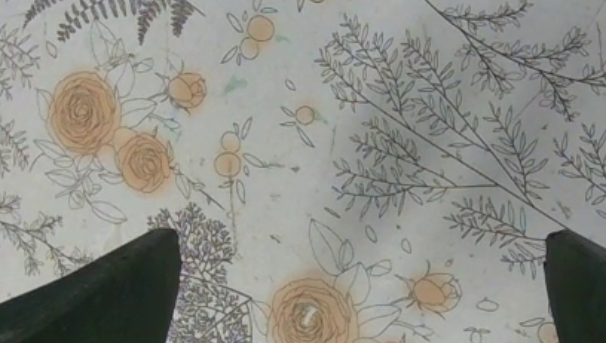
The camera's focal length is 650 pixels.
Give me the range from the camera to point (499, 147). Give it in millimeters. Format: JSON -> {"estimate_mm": 247}
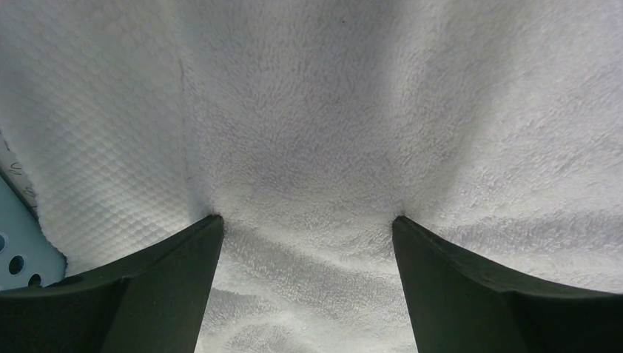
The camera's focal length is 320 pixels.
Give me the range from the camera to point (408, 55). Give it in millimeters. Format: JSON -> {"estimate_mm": 103}
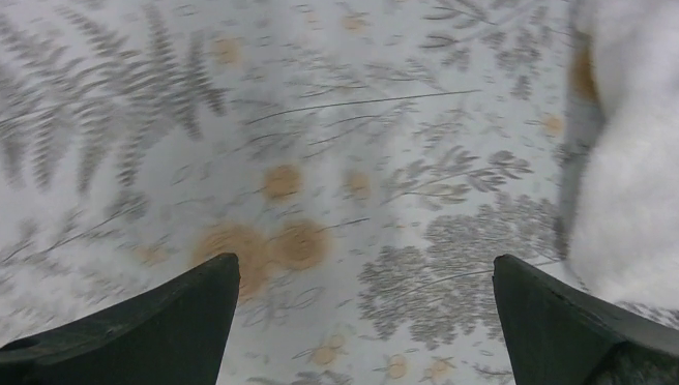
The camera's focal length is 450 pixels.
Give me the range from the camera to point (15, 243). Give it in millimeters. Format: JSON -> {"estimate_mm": 239}
